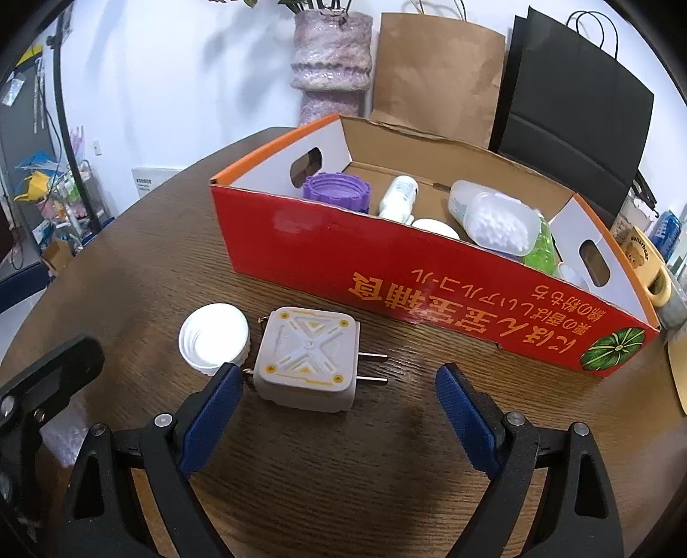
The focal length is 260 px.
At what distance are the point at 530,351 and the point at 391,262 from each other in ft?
0.377

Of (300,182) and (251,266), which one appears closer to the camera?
(251,266)

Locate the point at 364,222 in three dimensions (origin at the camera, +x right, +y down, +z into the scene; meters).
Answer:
(0.011, -0.029, 0.112)

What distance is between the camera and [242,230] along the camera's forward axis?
0.142m

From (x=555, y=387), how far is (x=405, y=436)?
0.117 metres

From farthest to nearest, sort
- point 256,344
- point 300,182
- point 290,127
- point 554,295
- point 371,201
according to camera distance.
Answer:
point 290,127
point 371,201
point 300,182
point 256,344
point 554,295

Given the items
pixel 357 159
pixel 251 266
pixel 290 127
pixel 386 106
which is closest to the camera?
pixel 251 266

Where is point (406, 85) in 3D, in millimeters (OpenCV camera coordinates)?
(105, -325, 313)

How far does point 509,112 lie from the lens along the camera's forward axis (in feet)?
0.801

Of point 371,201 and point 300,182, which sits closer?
point 300,182

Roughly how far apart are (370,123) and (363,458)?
32.2 centimetres

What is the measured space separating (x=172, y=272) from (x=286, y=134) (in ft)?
0.471

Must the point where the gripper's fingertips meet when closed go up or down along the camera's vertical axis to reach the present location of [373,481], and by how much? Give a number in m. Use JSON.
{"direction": "down", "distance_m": 0.051}

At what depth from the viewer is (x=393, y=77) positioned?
1.036 feet

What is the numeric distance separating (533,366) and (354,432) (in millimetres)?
128

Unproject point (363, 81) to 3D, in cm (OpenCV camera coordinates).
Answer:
(3.7, -32.3, 31.2)

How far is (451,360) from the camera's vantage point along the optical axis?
0.465 feet

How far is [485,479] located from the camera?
9.4 cm

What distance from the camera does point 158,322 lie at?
0.473 feet

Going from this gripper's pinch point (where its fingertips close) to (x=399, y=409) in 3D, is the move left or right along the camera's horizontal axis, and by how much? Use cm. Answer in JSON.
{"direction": "right", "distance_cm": 2.9}

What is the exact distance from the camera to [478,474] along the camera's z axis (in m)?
0.096

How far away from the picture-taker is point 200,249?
0.193 m

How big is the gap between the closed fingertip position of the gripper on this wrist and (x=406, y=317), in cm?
4.9

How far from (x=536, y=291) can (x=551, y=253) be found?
5.07 inches

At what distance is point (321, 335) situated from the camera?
11.3cm

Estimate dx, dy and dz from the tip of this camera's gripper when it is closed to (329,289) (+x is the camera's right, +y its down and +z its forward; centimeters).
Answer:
(-0.7, -3.7, 2.7)
